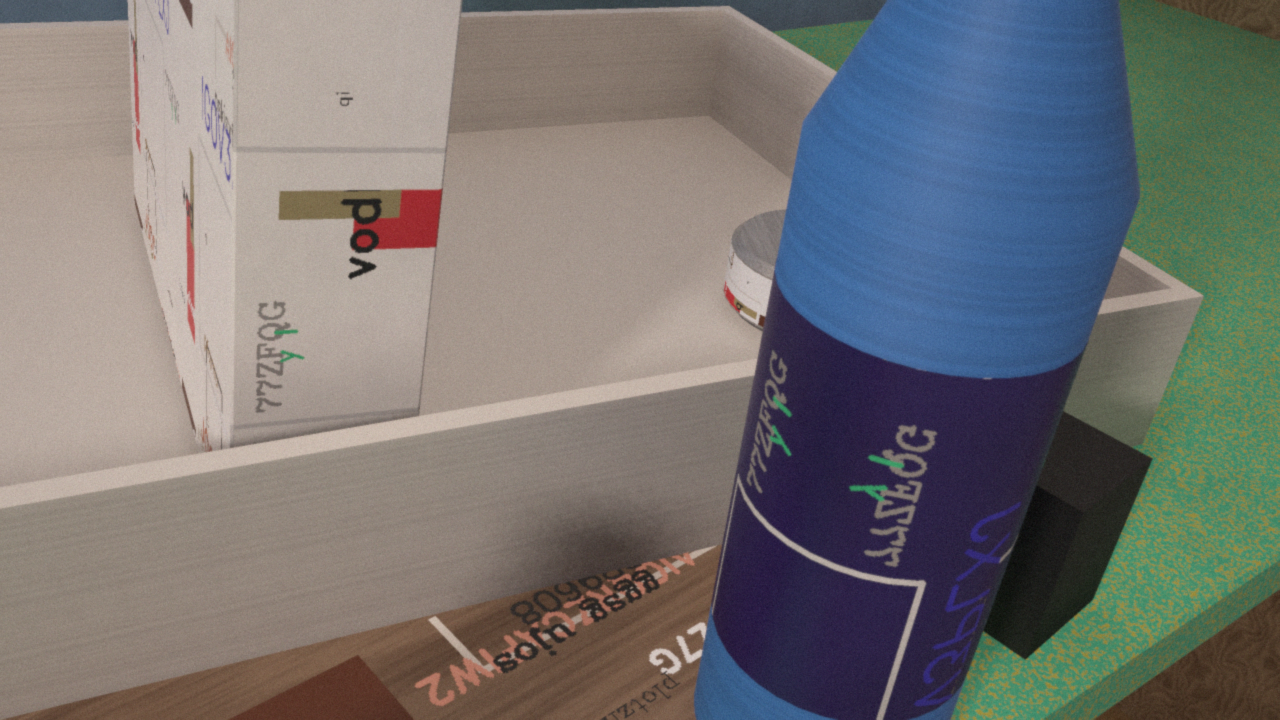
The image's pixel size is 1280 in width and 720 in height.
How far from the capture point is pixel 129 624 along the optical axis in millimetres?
332

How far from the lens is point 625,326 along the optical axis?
549 millimetres

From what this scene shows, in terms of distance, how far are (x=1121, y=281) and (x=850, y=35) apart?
1.875 feet

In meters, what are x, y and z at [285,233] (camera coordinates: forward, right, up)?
(0.327, -0.099, 0.035)

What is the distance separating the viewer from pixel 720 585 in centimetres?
33.0

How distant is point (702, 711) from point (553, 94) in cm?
48.3

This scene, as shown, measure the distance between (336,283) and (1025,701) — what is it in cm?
25.4

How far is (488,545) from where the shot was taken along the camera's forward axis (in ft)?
1.237

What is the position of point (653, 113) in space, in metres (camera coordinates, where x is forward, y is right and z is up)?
(0.782, 0.009, 0.164)

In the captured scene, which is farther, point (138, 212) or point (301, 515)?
point (138, 212)

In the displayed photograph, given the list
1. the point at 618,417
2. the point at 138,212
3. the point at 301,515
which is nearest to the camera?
the point at 301,515

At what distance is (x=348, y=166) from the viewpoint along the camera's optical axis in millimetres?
325

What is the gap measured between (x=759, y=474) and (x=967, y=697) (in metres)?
0.137

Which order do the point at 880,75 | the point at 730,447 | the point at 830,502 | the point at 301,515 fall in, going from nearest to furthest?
the point at 880,75 < the point at 830,502 < the point at 301,515 < the point at 730,447

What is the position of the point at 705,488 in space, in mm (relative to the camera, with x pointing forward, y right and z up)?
(408, 23, -45)

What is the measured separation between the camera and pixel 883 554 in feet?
0.921

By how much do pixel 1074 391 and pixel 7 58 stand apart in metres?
0.540

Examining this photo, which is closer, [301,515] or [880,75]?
[880,75]

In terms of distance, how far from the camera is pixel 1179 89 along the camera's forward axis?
98.6cm

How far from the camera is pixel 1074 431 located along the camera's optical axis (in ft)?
1.314

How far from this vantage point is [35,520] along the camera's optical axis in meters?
0.302

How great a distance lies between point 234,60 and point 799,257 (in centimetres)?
15.2

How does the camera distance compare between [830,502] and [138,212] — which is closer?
[830,502]
